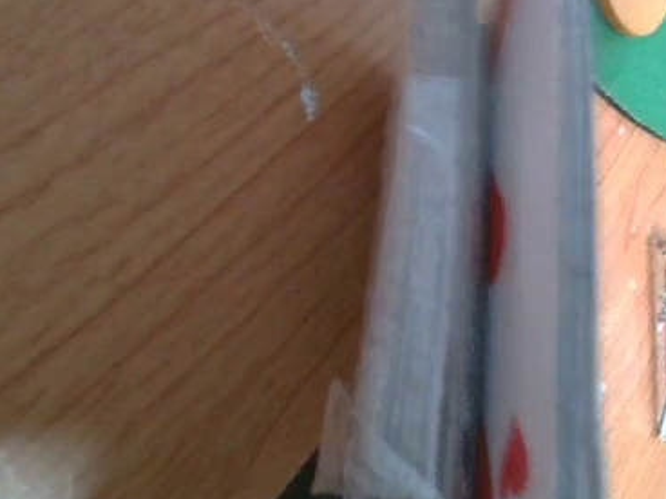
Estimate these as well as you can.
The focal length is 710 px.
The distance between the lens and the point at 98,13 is 3.3 in.
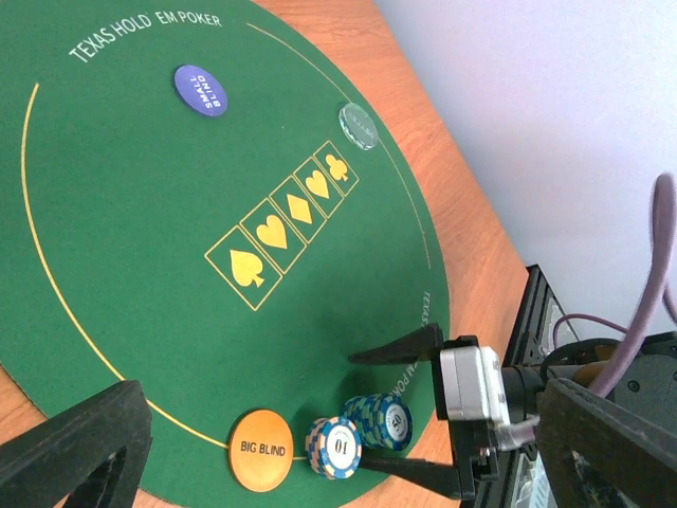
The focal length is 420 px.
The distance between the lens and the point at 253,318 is 11.9 in.
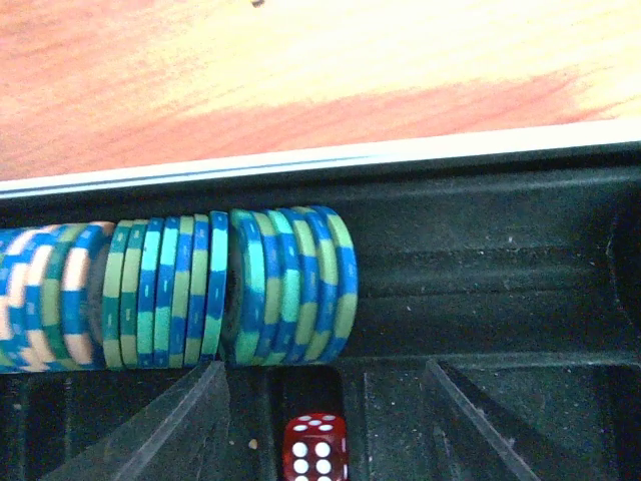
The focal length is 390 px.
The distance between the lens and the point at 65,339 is 3.6 in.
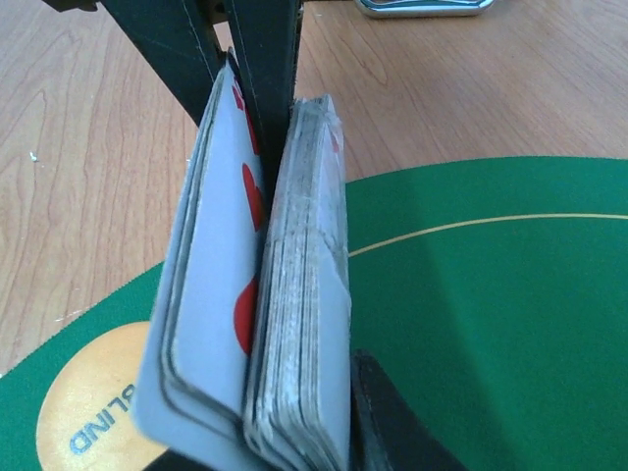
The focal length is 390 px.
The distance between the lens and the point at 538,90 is 8.4 in.
